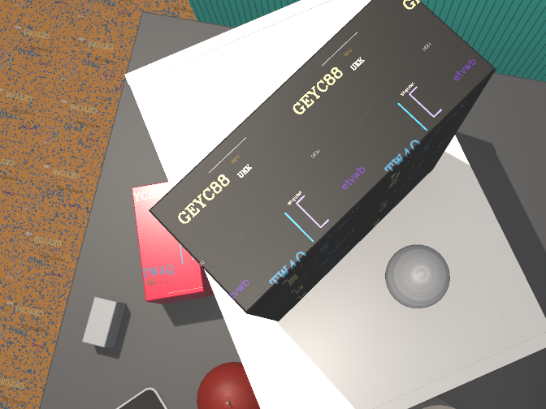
nearer the camera, the block at <103, 322> or the ball at <418, 276> ... the ball
farther target (point <147, 25>, the box at <326, 156>) ... point <147, 25>
distance camera to point <166, 218> ... 12.3 inches
point <76, 338> z distance from camera ... 31.7 inches
